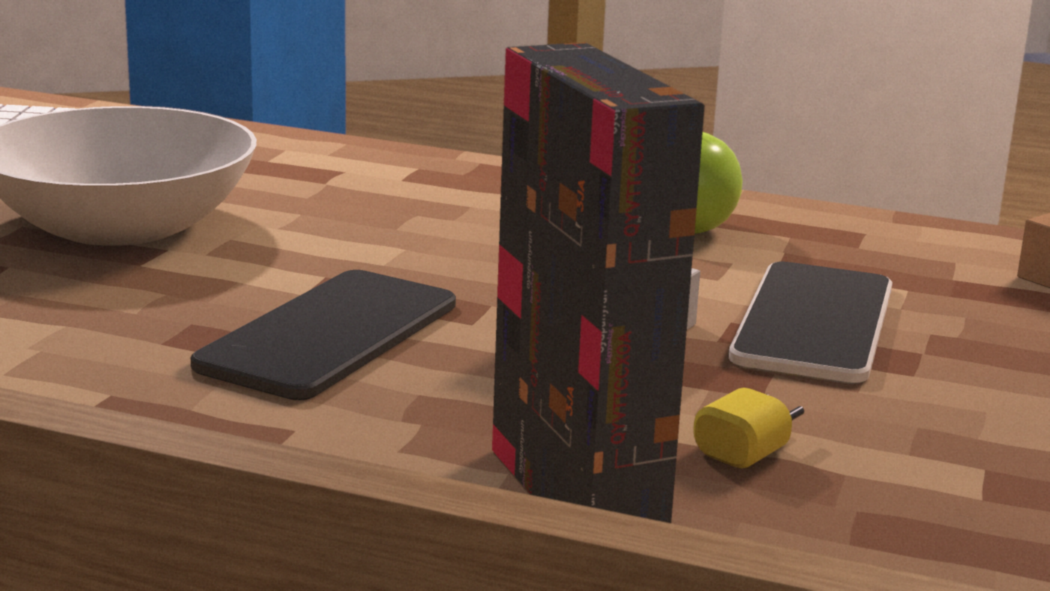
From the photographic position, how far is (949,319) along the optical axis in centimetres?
92.4

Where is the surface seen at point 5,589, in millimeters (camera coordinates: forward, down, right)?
(546, 98, -173)

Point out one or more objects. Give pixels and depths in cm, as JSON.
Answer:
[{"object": "bowl", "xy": [117, 160], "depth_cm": 107.0}]

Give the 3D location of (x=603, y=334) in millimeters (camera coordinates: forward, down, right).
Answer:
(626, 15, 30)

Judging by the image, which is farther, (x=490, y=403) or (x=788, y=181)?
(x=788, y=181)

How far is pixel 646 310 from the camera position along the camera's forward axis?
0.630 m

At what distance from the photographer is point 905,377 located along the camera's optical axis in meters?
0.847

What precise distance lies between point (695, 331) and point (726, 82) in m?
2.159

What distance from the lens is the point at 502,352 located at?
72.5cm

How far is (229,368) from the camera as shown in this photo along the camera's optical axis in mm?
806

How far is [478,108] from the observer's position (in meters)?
4.466

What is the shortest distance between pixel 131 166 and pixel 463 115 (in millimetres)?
3351

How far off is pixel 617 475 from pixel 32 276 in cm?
43.1

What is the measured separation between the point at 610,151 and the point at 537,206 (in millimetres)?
75

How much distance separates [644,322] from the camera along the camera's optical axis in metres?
0.632

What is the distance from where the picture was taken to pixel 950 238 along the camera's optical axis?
1056mm

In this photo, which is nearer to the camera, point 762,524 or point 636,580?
point 636,580
